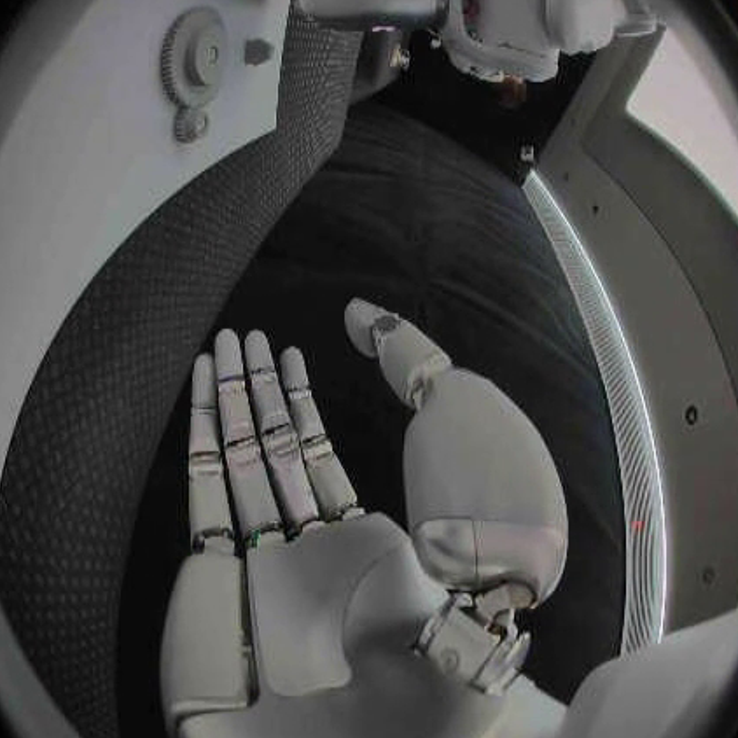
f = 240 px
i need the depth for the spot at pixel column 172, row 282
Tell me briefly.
It's 16.2 centimeters away.
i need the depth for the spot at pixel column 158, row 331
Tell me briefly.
It's 15.8 centimeters away.
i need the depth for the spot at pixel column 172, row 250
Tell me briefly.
It's 15.1 centimeters away.
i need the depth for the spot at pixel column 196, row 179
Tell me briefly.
It's 14.8 centimeters away.
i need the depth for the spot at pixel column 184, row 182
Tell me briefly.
It's 13.6 centimeters away.
